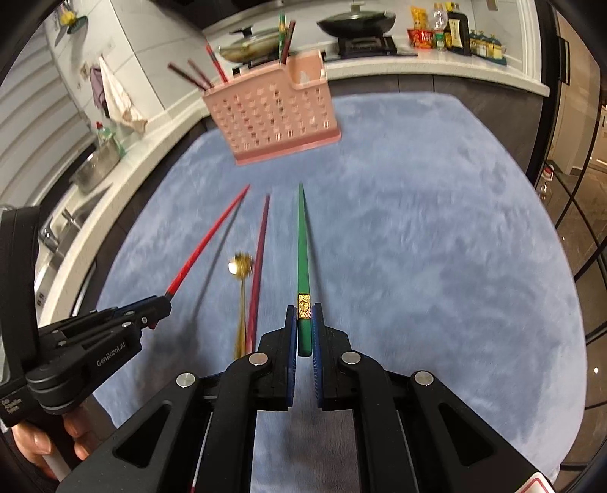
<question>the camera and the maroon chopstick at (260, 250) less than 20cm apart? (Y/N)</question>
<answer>N</answer>
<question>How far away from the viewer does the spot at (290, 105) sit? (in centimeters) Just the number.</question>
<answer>28.6</answer>
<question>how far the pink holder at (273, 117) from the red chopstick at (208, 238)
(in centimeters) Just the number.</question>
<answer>19.8</answer>
